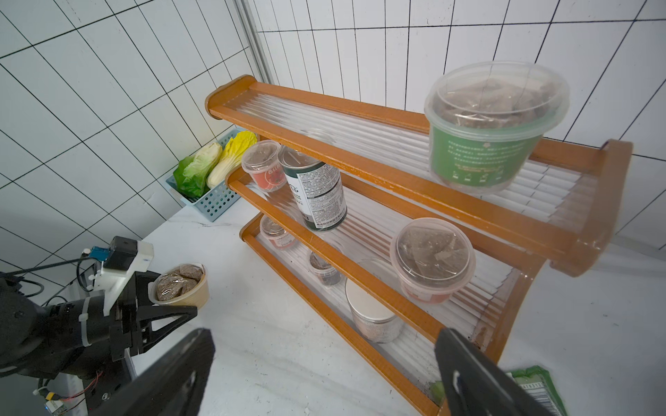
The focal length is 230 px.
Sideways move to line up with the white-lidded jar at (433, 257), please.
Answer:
right 10.8 cm
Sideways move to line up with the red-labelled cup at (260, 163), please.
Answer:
left 11.6 cm
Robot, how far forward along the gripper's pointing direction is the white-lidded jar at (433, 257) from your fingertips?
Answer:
12.8 cm
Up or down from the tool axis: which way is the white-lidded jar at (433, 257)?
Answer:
down
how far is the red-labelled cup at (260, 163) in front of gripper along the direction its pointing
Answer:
32.9 cm
